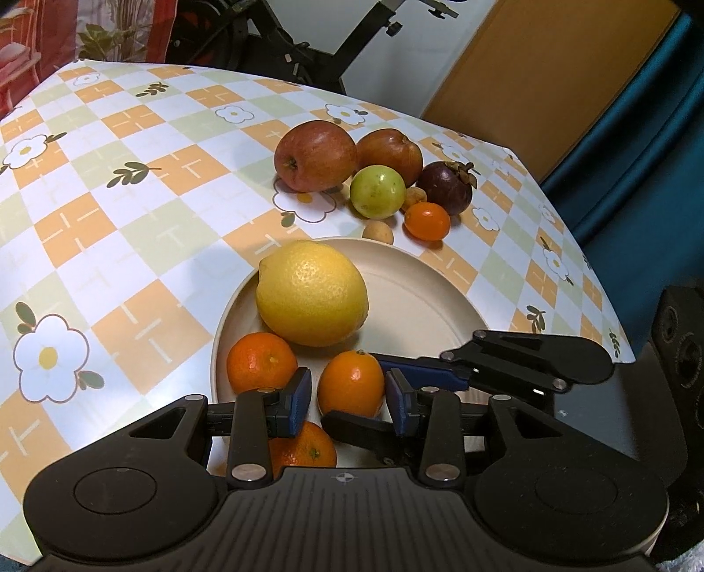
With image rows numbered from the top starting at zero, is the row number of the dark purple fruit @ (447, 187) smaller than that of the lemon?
Yes

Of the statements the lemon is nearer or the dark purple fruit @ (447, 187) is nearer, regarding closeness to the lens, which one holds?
The lemon is nearer

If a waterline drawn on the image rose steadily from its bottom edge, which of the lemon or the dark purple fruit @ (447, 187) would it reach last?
The dark purple fruit

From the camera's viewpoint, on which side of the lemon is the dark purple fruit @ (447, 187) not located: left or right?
Left

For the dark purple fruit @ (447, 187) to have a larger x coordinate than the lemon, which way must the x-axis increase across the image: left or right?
Right

